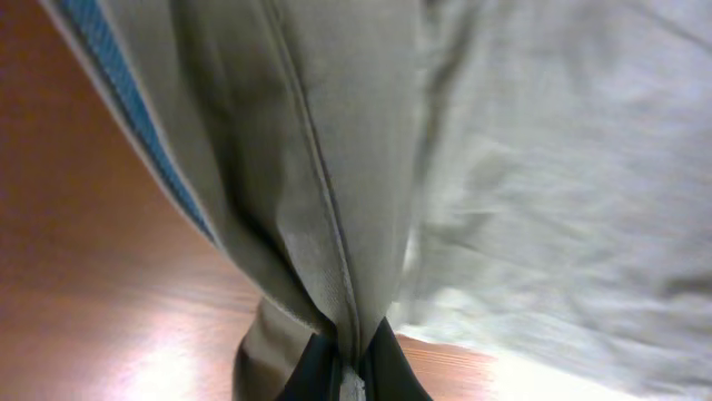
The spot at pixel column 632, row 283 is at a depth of 29 cm.
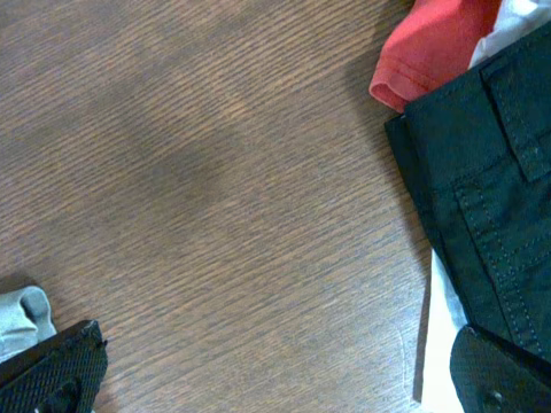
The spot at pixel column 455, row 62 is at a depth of 18 cm.
